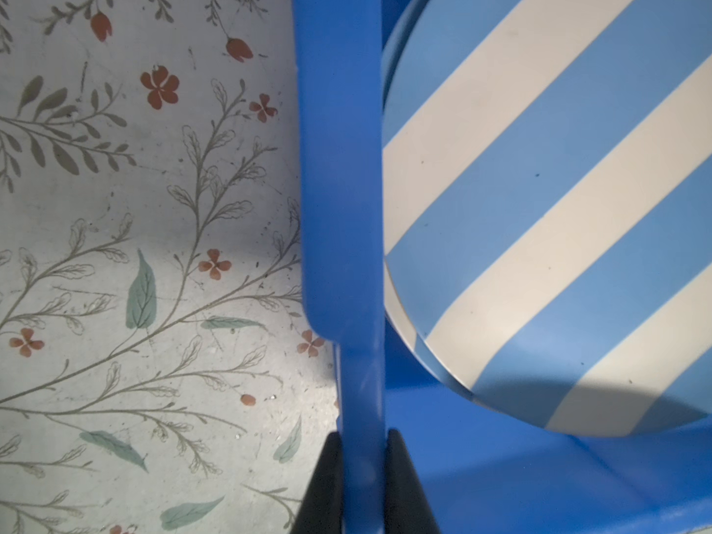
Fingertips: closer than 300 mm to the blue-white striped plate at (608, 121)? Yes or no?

yes

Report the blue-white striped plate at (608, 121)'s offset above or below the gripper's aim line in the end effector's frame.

up: 75 mm

